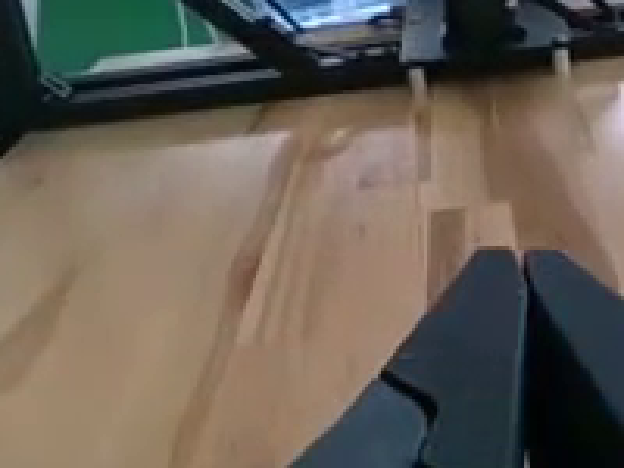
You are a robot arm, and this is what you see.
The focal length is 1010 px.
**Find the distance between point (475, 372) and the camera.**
7.6 cm

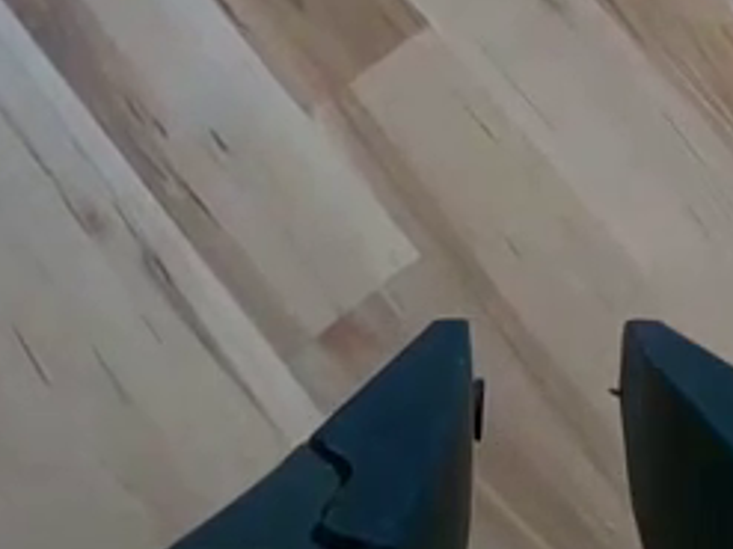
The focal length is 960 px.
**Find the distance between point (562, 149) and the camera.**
26.0 cm

